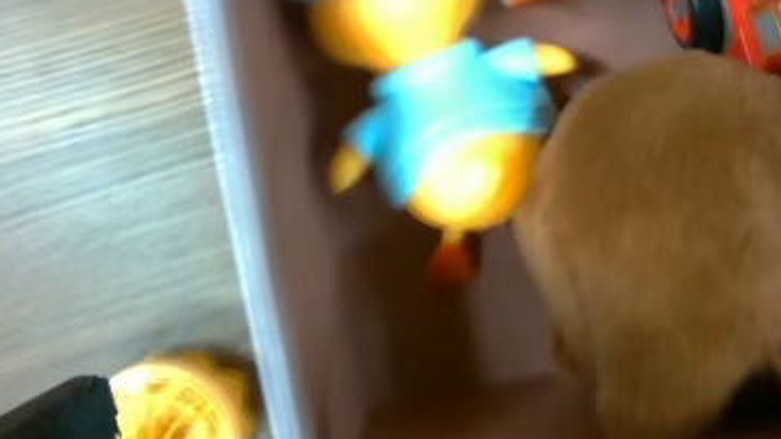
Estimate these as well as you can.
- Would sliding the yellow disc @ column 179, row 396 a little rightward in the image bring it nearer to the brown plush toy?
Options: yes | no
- yes
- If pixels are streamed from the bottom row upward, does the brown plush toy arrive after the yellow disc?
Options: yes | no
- yes
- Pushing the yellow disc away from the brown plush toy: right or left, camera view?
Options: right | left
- left
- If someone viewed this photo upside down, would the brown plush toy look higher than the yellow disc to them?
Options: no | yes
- no
